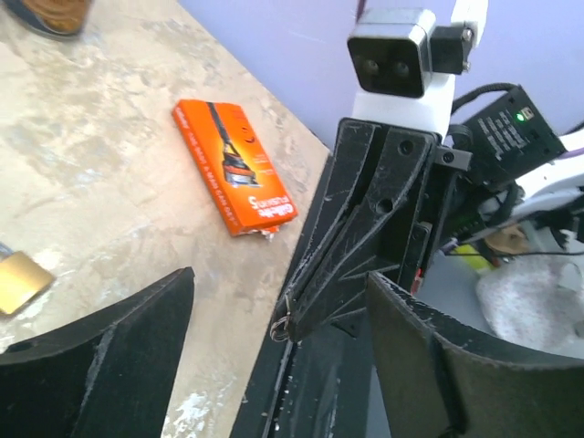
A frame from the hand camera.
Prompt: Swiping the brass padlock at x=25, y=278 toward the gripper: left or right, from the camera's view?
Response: right

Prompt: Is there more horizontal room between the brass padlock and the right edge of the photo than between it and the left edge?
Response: yes

